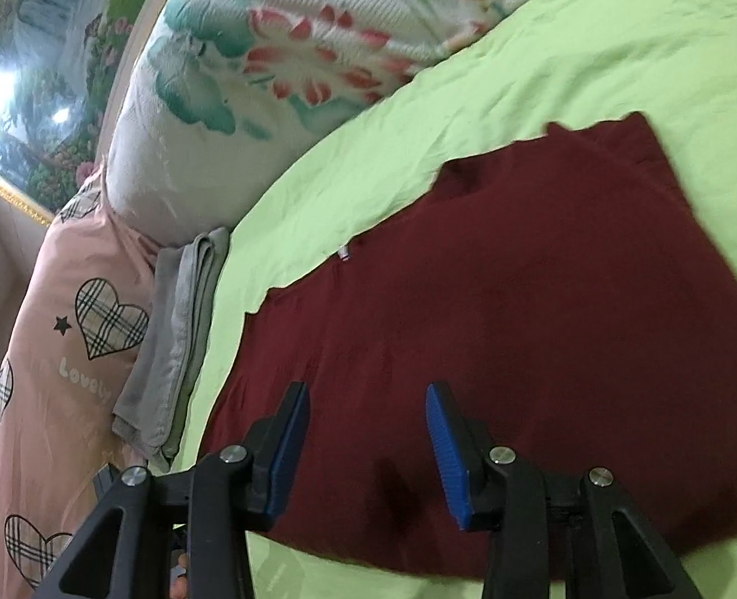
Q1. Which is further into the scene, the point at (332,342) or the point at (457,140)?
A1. point at (457,140)

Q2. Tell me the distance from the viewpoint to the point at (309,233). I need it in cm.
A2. 40

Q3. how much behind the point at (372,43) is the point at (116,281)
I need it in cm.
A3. 29

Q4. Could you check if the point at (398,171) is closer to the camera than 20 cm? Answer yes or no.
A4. no

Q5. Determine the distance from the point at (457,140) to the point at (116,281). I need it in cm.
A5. 75

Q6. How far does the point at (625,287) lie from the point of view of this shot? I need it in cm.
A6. 11

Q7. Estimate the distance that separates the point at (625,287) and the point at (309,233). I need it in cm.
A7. 35

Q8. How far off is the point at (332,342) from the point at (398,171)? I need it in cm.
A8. 18

